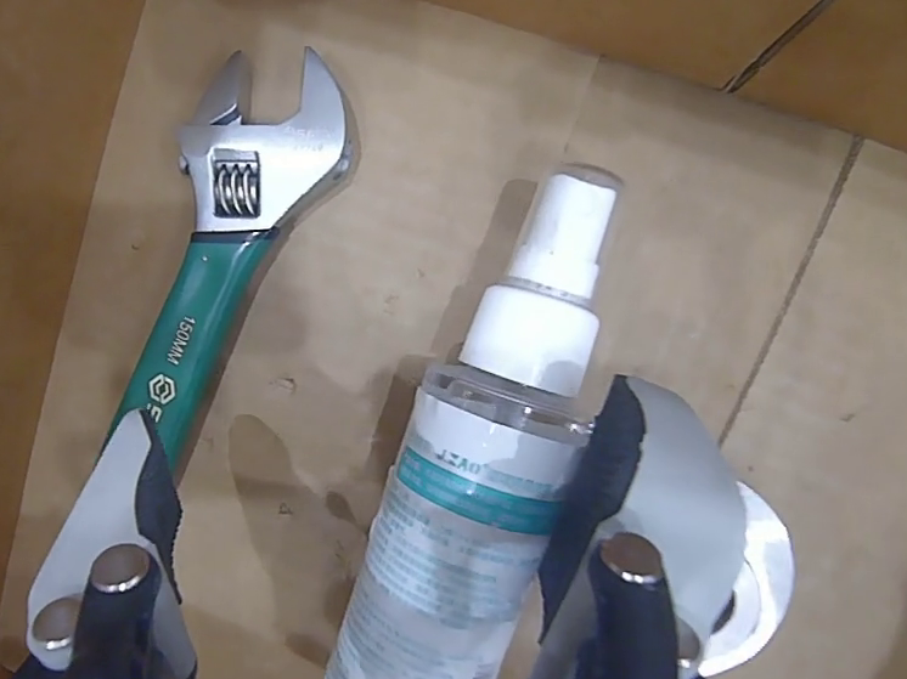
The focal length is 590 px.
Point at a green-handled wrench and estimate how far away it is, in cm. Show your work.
Pixel: (206, 282)
Endpoints: (113, 423), (319, 58)
Size in pixels = sqrt((319 - 113)**2 + (423 - 58)**2) = 419 px
True size ~ 10.3 cm
Depth = focal length * true size / size in pixels = 590 * 10.3 / 419 = 14.5 cm
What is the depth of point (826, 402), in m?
0.133
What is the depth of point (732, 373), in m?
0.136
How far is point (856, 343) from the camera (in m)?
0.130
